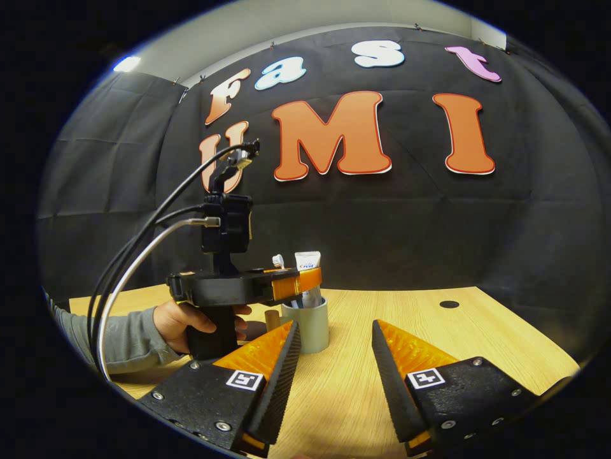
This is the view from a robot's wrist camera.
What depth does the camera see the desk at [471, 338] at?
220 mm
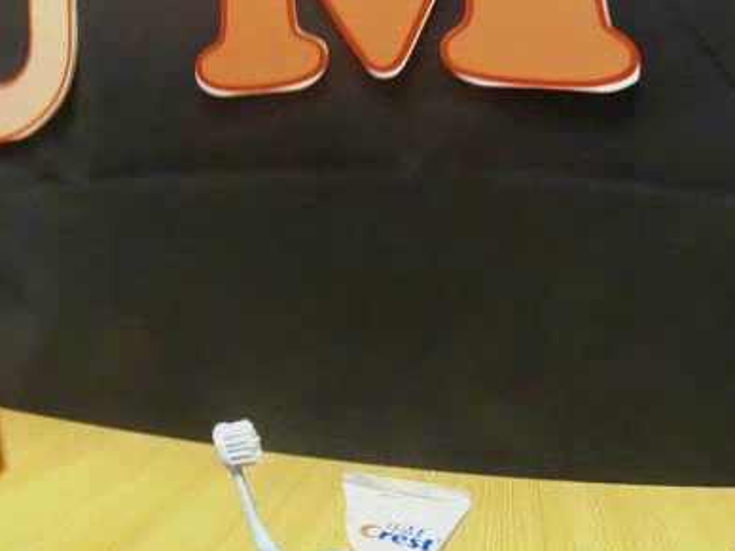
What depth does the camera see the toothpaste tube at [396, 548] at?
200 mm
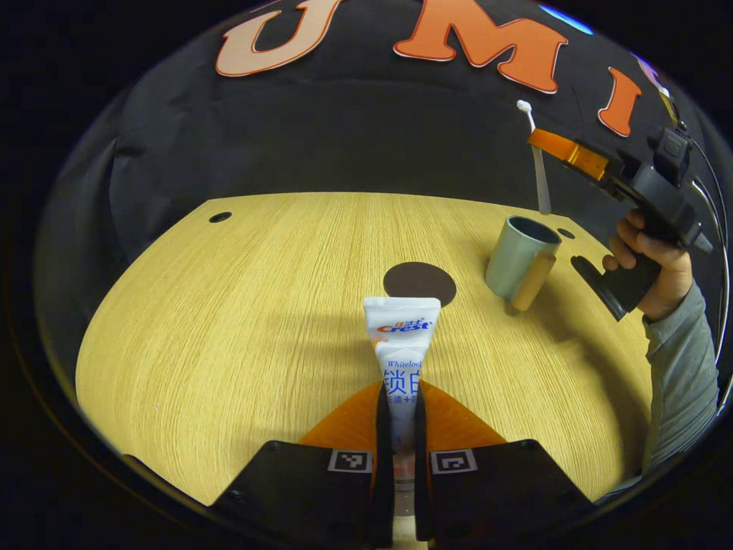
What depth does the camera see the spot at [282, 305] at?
277 mm
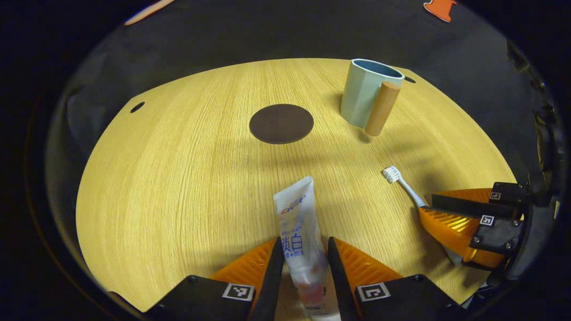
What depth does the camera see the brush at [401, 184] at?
157 mm
